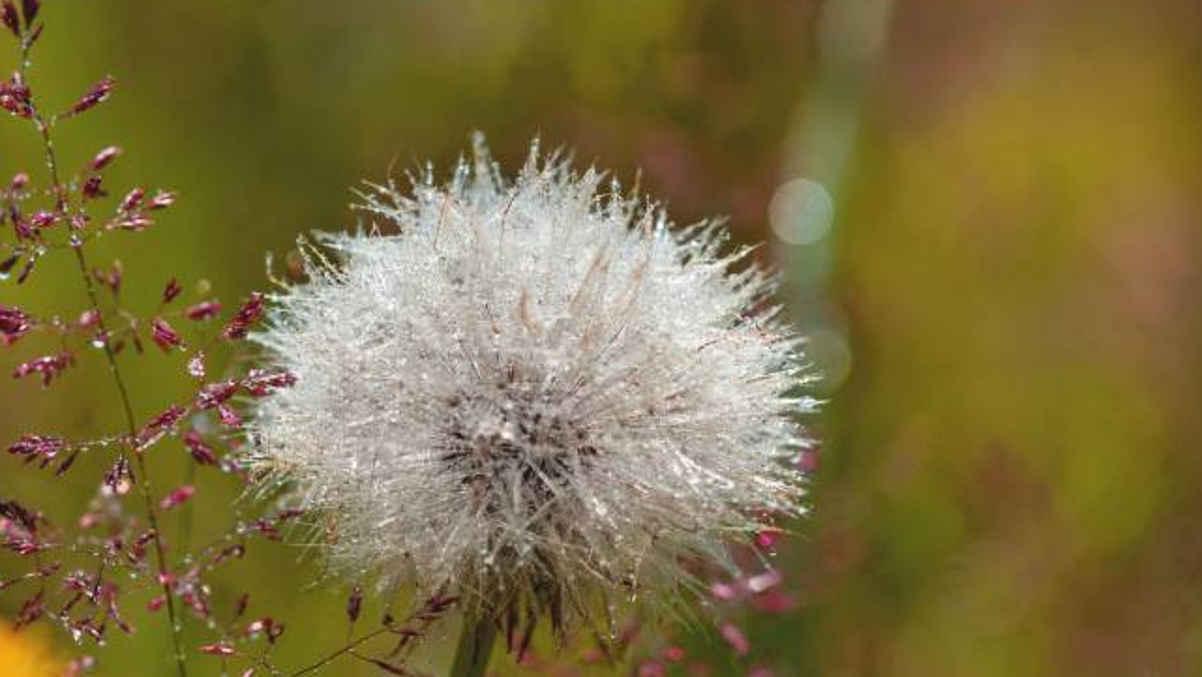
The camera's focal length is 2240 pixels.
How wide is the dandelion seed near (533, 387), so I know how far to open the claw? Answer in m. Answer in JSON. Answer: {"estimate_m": 0.04}
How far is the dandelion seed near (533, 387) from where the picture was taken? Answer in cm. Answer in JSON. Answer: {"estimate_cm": 17}
